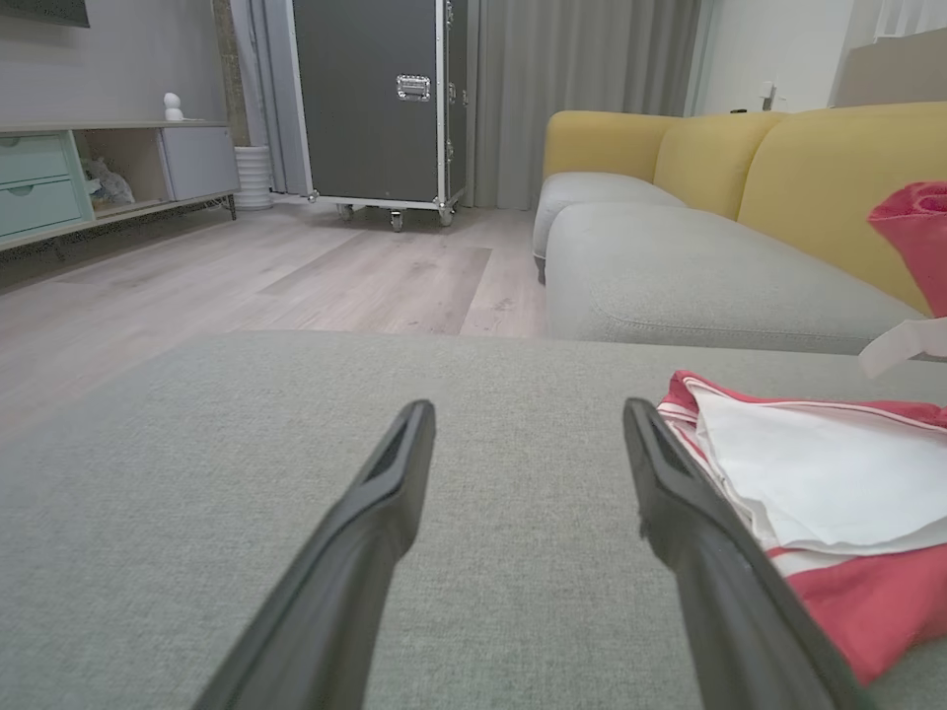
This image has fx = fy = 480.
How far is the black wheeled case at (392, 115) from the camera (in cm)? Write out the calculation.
Real span: about 73.0 cm
Opposite edges: (303, 115), (451, 115)
Apparent span = 451 - 303 = 148 px
Distance from the camera = focal length * real span / apparent span = 480 * 73.0 / 148 = 236.8 cm
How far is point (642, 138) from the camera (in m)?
2.552
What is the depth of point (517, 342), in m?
0.450
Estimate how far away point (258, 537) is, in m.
0.221
